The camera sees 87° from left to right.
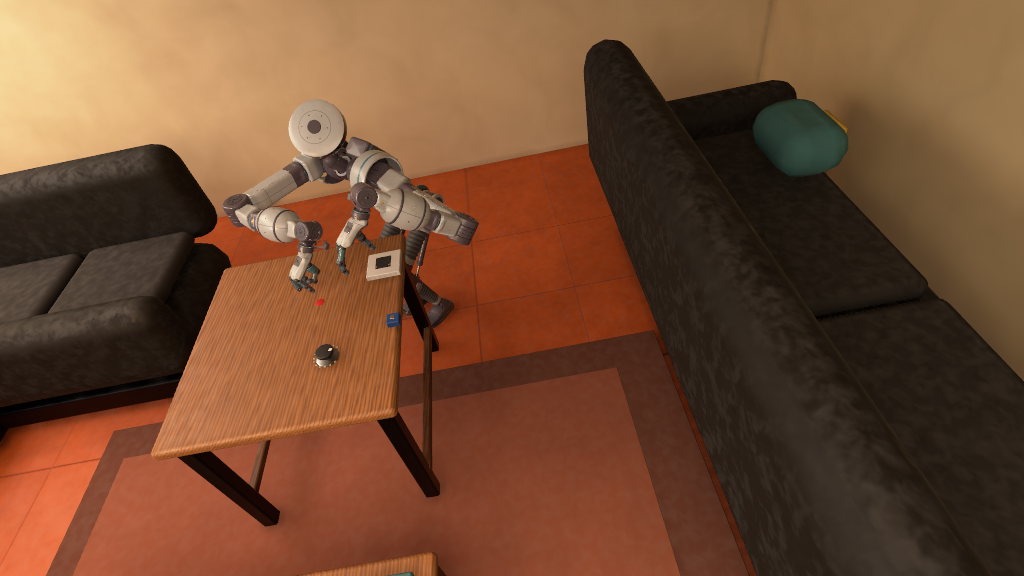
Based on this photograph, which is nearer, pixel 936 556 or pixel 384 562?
pixel 936 556

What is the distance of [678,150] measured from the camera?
1.853 m

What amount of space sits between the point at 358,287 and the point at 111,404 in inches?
75.07

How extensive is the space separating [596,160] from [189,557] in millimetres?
2682

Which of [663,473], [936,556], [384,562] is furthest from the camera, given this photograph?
[663,473]

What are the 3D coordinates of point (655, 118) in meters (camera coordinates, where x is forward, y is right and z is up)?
(2.019, 0.538, 0.635)

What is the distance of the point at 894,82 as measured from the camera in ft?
8.973

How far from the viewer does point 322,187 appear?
171.58 inches

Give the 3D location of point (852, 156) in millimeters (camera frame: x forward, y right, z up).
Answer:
(3179, 2009, 776)

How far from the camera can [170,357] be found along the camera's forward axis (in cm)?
281.3

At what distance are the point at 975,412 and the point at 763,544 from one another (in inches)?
35.95

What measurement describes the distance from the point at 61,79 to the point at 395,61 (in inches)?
86.47

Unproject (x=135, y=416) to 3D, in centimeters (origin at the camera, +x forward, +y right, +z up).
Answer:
(309.4, -216.2, -73.8)

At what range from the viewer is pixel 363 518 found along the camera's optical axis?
95.24 inches

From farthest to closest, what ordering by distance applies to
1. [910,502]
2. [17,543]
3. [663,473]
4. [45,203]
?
[45,203] > [17,543] > [663,473] > [910,502]

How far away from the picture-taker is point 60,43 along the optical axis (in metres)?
3.426

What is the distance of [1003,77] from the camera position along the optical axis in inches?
84.56

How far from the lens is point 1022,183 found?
2154mm

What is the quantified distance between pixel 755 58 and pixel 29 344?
481.3cm

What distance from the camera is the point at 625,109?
2156 millimetres

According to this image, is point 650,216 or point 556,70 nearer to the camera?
point 650,216

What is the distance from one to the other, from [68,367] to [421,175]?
8.509ft

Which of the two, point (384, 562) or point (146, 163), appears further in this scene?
point (146, 163)
